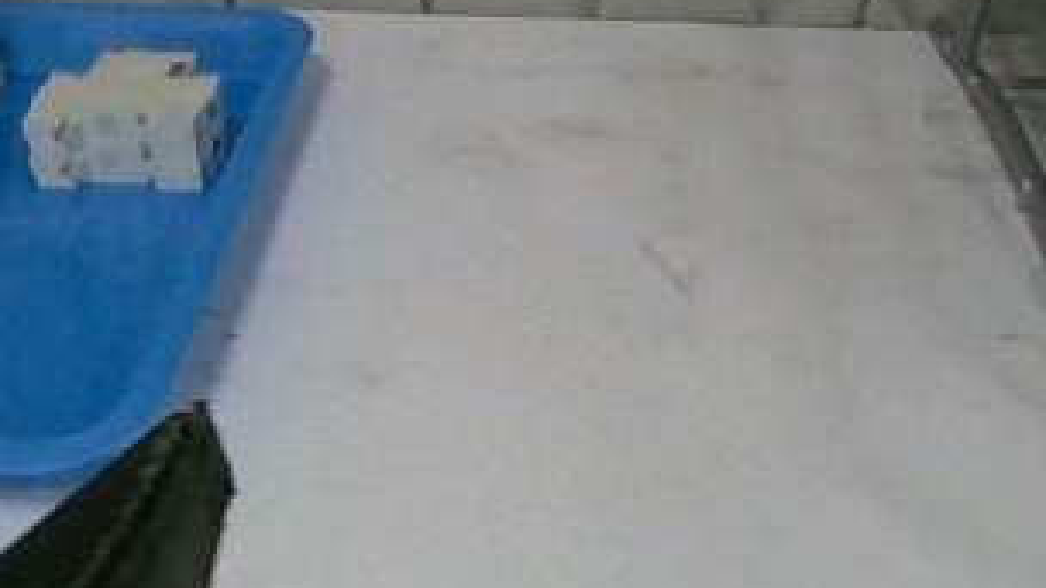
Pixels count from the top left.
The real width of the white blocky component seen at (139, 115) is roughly eight centimetres.
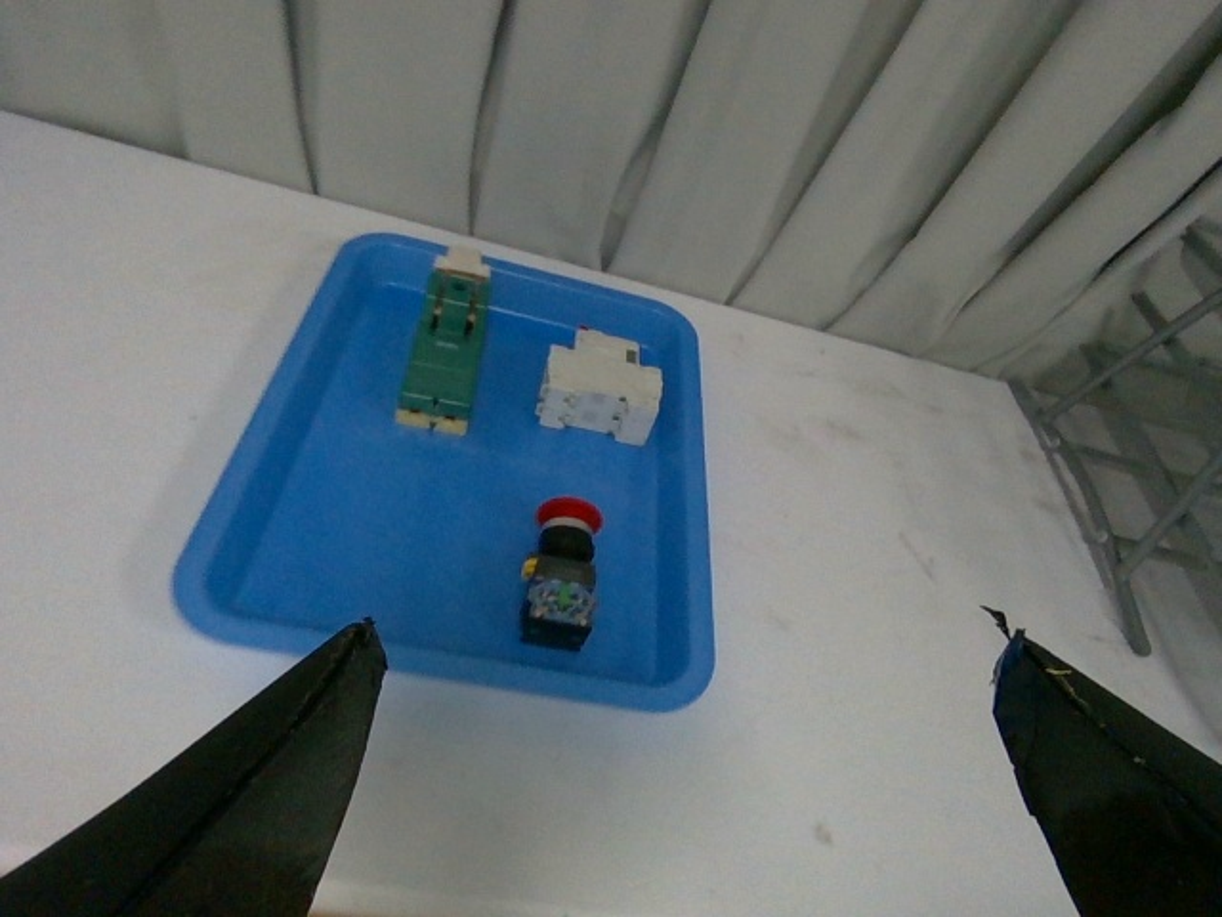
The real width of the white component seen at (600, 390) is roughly eight centimetres.
